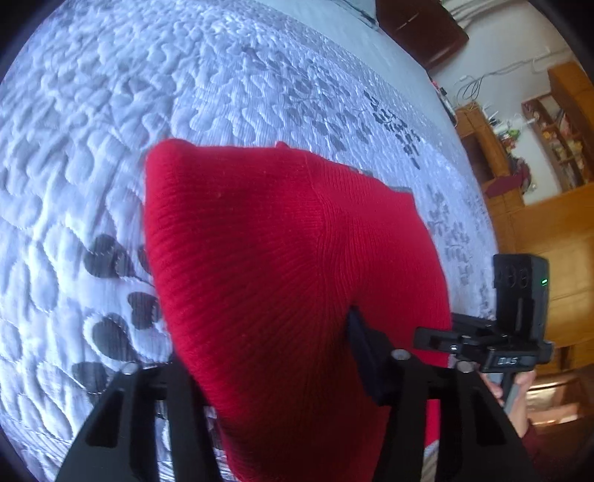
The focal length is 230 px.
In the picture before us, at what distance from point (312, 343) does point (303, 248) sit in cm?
4.6

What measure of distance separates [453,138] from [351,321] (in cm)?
106.1

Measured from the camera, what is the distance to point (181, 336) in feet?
0.22

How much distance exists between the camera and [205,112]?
0.464 ft

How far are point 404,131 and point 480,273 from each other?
39.5cm

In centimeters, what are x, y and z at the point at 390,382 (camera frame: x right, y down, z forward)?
(3.4, 4.6, 6.7)

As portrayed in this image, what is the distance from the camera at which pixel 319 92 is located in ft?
0.82

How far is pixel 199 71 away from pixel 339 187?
16.7cm

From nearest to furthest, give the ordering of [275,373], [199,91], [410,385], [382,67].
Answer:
[410,385], [275,373], [199,91], [382,67]

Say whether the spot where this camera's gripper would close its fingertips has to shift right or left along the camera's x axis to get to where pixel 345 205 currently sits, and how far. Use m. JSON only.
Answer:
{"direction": "right", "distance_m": 0.034}

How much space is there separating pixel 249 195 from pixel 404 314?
0.13 m

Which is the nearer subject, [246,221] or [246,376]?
[246,376]

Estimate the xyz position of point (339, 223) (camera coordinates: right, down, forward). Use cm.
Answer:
(2.6, -1.8, 13.4)

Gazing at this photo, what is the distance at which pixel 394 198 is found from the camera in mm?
219

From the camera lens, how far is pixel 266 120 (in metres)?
0.17

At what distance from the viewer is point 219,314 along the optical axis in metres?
0.07

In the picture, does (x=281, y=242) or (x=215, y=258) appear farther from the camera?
(x=281, y=242)

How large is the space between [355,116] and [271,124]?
0.18m

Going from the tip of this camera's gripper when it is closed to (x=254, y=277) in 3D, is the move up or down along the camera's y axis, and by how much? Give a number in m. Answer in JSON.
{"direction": "up", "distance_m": 0.025}

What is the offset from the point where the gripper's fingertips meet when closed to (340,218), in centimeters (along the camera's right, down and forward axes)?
(2.8, -5.6, 0.7)

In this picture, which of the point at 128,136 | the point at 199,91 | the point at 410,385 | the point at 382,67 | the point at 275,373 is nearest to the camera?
the point at 410,385

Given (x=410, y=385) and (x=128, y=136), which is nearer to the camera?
(x=410, y=385)

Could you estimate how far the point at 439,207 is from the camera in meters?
0.38

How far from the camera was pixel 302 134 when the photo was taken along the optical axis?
0.20 m

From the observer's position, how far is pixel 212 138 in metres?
0.14

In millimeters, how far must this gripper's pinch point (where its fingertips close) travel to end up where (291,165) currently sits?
88

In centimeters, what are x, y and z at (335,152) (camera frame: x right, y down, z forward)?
(4.2, -10.5, 22.2)
